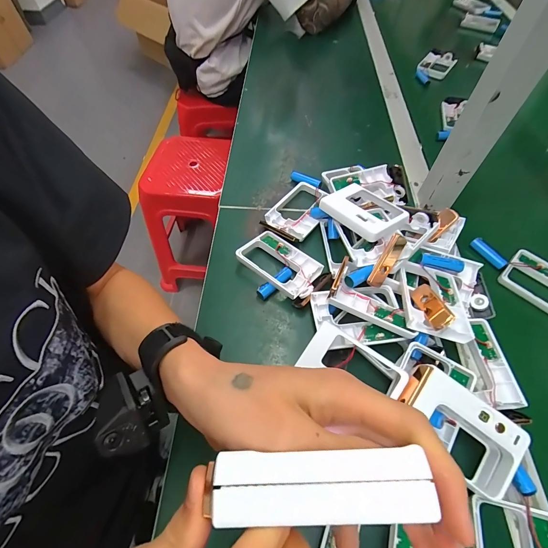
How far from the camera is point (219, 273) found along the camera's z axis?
16.20 inches

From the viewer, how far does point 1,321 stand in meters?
0.183

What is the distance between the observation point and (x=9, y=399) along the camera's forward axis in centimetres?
19.2

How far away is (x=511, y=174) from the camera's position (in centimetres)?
66.1

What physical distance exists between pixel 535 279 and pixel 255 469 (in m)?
0.443

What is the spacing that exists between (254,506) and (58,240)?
230 mm

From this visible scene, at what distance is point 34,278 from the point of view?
20.8 cm

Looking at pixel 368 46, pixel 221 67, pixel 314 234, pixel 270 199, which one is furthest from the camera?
pixel 221 67

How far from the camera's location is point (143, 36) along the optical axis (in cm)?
194.4

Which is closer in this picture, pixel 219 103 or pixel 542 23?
pixel 542 23

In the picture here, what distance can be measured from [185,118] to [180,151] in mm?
302

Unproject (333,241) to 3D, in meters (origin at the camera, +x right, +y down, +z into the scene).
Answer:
(0.080, -0.044, 0.408)

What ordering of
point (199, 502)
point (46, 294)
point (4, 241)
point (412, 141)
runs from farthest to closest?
point (412, 141) > point (46, 294) > point (4, 241) > point (199, 502)

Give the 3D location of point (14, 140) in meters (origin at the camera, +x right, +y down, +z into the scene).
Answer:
(-0.176, -0.090, 0.206)

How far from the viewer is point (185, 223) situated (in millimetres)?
1321

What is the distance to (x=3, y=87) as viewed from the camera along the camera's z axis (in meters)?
0.210

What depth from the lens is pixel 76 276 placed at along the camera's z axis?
0.868 ft

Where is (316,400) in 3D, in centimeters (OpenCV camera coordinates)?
(2.2, 6.7, 16.0)

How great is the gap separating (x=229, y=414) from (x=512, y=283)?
400mm

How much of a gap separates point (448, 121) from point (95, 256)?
63.7 cm

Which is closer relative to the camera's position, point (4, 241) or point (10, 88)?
point (4, 241)

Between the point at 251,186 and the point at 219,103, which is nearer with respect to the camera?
the point at 251,186

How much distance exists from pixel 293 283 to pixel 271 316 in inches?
1.86
